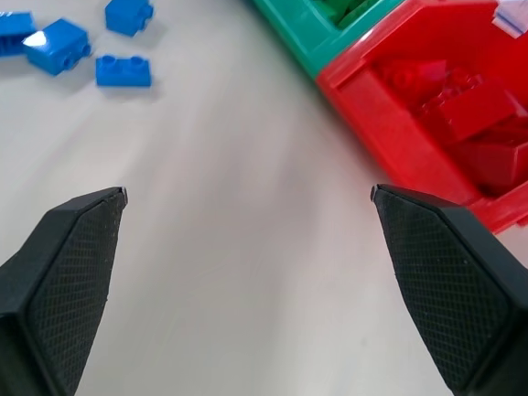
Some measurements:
Any idea how wide the blue blocks @ x=124, y=71 is? Answer in inches.
=> about 0.7 in
What's the real length of the blue blocks @ x=124, y=71, longest dimension? Answer in inches.
=> about 1.2 in
How far off is the blue blocks @ x=124, y=71 from whoever took this picture? Answer in inches.
=> about 8.5 in
